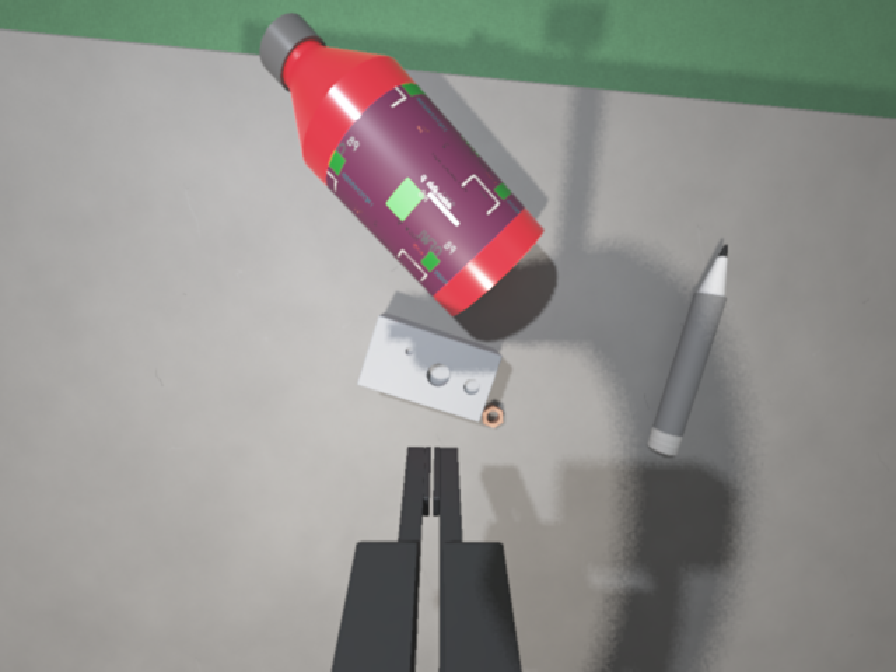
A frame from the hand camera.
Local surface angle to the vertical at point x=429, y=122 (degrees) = 54
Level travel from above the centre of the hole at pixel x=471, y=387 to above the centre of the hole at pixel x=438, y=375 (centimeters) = 2.1
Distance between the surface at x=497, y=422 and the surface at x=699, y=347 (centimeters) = 13.5
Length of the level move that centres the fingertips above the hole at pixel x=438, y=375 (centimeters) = 1.4
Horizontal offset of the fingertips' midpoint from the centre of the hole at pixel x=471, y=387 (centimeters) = 2.4
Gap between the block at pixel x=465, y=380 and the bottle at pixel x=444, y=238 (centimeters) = 1.3
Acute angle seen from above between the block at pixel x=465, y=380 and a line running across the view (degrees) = 19
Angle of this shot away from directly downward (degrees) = 8
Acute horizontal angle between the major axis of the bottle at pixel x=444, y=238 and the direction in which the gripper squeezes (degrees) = 45
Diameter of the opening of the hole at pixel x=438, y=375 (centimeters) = 1.4
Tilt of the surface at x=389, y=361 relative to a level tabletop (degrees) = 0
